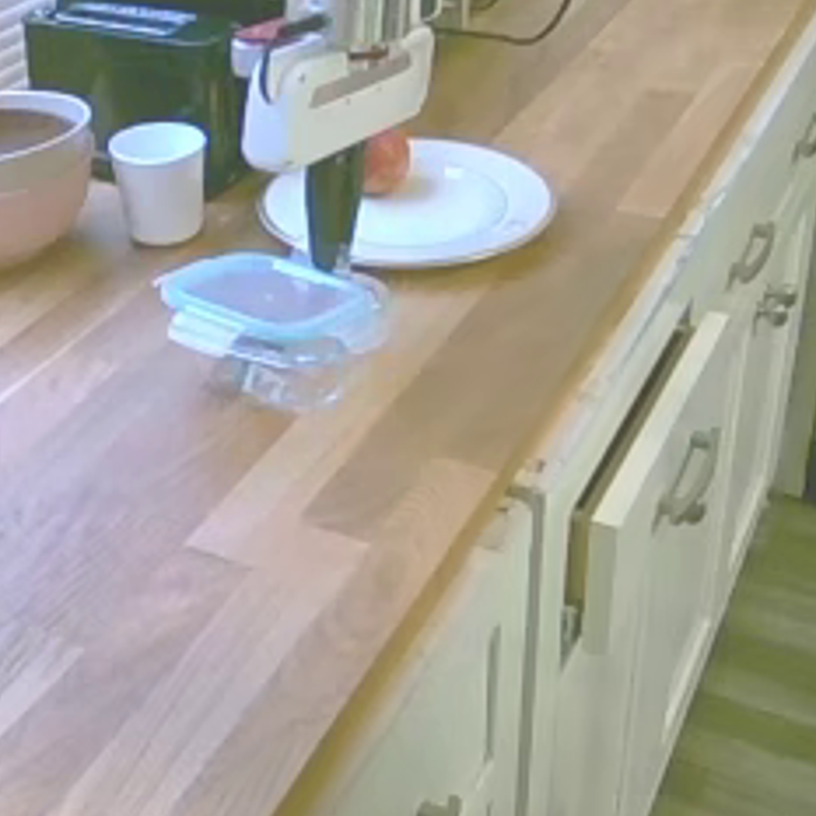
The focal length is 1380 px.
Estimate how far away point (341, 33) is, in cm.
91.4
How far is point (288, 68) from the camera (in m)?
0.887
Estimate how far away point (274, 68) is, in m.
0.890
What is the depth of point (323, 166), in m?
0.973
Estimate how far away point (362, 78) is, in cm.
96.0
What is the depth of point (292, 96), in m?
0.889
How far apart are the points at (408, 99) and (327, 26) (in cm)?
12.7
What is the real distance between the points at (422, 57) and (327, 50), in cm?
12.6
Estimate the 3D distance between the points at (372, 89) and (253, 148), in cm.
11.6
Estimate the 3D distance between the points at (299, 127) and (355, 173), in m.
0.104
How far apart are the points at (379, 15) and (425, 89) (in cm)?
13.4
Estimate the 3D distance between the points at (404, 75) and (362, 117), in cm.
5.9
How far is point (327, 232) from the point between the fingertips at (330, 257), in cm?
2.6
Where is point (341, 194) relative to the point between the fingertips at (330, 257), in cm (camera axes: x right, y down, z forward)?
0.5, -4.5, -3.5
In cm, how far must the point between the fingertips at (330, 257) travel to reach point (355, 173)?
6.8
